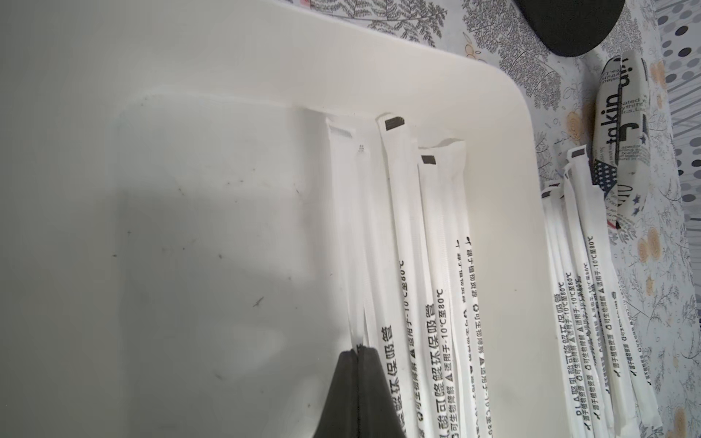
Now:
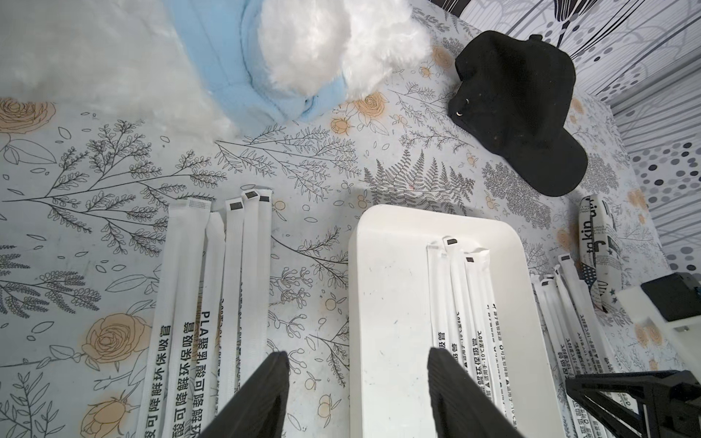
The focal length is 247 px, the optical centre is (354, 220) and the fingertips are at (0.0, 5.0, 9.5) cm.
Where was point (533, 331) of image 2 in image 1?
[534, 268]
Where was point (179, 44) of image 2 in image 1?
out of view
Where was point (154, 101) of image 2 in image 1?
out of view
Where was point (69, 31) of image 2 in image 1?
out of view
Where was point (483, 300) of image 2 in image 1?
[450, 234]
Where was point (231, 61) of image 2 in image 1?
out of view
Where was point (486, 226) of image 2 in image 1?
[467, 73]
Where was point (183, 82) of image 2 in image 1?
out of view
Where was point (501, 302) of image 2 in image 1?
[479, 229]
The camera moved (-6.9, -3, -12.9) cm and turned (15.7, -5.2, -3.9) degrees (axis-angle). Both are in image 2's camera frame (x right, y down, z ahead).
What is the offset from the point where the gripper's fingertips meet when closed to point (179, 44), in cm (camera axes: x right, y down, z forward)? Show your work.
Same point in image 1: out of view, so can't triangulate
Estimated depth ≈ 13.3 cm
Right of the camera ≈ -9.4 cm
Down from the camera ≈ -8.9 cm
Offset = (right, down, depth) - fingertips = (-9.4, -8.9, 13.3) - (0.0, 5.0, 9.5) = (-9.4, -13.9, 3.8) cm
Between the fingers? no
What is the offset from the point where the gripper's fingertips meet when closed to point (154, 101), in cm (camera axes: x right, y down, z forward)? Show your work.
Same point in image 1: out of view, so can't triangulate
Estimated depth ≈ 13.1 cm
Right of the camera ≈ -10.6 cm
Down from the camera ≈ -5.9 cm
Offset = (right, down, depth) - fingertips = (-10.6, -5.9, 13.1) - (0.0, 5.0, 9.5) = (-10.6, -10.9, 3.6) cm
Between the fingers? no
